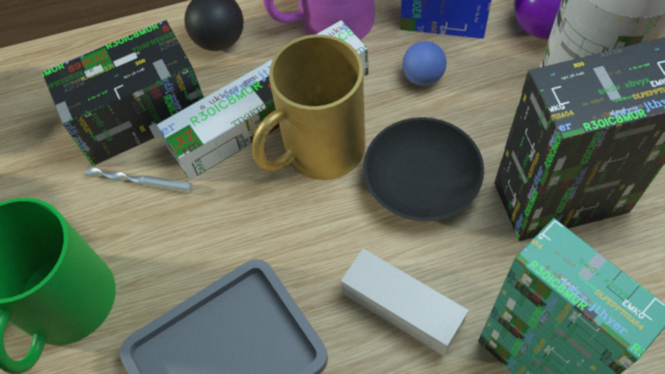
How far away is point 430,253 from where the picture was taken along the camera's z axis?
1.955ft

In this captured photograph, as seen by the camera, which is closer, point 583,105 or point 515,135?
point 583,105

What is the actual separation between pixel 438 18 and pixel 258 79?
0.194 m

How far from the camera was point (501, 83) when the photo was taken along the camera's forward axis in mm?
678

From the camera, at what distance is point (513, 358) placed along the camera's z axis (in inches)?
20.40

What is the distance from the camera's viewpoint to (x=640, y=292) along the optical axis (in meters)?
0.390

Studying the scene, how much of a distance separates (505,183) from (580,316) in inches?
8.49

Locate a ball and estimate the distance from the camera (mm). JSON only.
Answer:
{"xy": [424, 63], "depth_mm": 648}

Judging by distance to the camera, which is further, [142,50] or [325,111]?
[142,50]

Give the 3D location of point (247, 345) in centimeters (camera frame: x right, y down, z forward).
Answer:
(-7.0, 13.0, 56.3)

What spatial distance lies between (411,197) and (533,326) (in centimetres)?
19.7

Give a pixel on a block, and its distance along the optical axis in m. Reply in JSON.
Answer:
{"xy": [404, 301], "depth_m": 0.545}

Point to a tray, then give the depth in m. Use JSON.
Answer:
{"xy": [230, 331], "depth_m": 0.570}

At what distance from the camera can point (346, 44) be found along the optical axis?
56.8cm

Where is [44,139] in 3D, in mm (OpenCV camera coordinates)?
(-285, -47, 678)

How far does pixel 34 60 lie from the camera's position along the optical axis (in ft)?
2.389

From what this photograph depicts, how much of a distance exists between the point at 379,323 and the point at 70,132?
317mm

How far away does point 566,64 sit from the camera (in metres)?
0.481

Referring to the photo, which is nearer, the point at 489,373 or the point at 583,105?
the point at 583,105

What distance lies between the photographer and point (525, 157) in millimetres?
530
